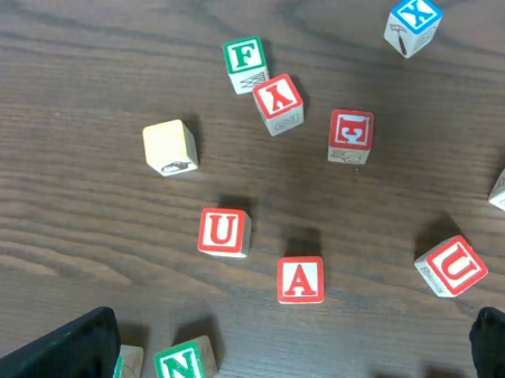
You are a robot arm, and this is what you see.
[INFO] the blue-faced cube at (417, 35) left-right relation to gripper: right
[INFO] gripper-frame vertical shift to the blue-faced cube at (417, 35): up by 0.07 meters
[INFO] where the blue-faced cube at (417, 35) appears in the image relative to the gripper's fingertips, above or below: above
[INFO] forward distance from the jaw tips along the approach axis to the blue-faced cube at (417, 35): 0.24 meters
